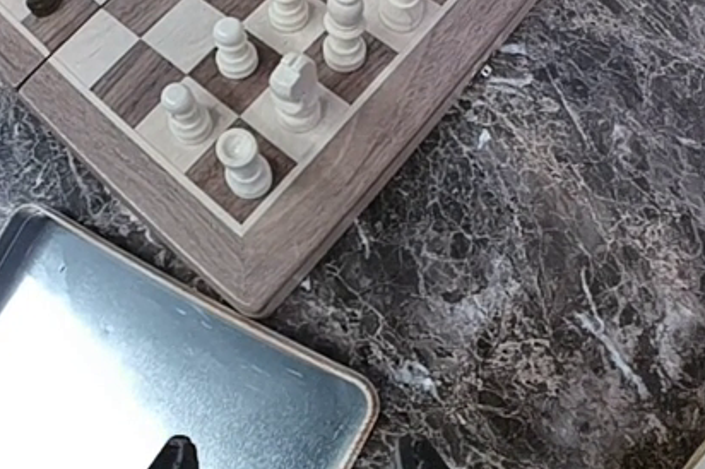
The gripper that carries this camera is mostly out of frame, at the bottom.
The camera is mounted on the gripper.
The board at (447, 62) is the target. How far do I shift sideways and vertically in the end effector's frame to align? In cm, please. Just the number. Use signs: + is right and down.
[6.0, -2.7]

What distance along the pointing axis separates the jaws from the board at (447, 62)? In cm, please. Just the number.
16.0

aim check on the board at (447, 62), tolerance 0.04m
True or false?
False.

